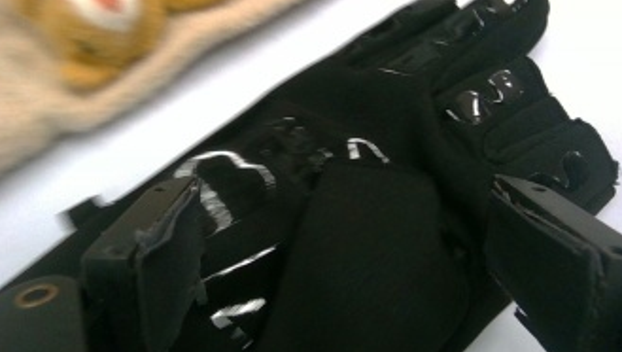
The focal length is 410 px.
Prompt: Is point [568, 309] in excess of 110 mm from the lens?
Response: No.

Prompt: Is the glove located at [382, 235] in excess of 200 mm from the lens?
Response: No.

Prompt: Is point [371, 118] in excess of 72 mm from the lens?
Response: Yes.

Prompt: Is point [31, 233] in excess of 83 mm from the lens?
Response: Yes.

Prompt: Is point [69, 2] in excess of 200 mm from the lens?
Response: No.

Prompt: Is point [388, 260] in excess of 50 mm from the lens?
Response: Yes.

